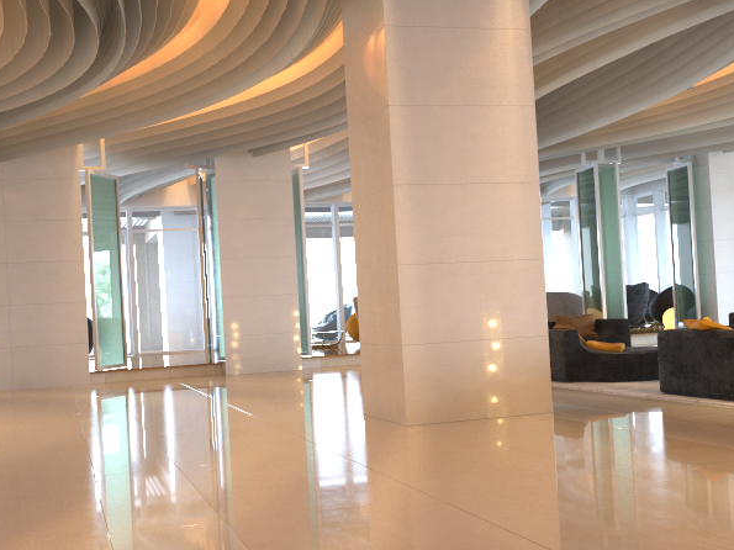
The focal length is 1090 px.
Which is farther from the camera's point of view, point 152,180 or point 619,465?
point 152,180

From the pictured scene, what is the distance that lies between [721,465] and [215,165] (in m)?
13.2

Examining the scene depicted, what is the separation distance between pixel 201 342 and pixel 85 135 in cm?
1021

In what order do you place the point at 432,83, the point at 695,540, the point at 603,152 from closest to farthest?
the point at 695,540 < the point at 432,83 < the point at 603,152

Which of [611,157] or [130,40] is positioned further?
[611,157]

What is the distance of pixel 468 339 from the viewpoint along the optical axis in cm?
863

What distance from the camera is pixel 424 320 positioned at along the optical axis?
8.54 m

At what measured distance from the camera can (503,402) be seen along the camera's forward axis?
8.68 meters

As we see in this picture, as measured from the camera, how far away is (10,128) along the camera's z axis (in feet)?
53.4

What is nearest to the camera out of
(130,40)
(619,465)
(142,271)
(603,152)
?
(619,465)

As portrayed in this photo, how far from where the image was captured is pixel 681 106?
16.6 meters

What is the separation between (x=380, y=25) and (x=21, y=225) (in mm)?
10239

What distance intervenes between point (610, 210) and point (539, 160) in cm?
164

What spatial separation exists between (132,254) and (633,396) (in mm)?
16833

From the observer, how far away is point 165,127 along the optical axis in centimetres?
1707

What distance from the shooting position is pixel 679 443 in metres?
6.55

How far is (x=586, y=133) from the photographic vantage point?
18.5 meters

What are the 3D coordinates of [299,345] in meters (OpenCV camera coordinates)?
(-1.11, 1.17, 18.02)

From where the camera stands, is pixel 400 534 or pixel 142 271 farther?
pixel 142 271

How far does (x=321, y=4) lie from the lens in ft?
31.4

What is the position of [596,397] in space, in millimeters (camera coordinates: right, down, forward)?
(2096, 1121, 9890)

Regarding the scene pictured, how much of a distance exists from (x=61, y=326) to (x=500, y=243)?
10.4 m

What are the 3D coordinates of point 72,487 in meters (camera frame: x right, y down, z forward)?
(-1.67, 1.21, 6.28)
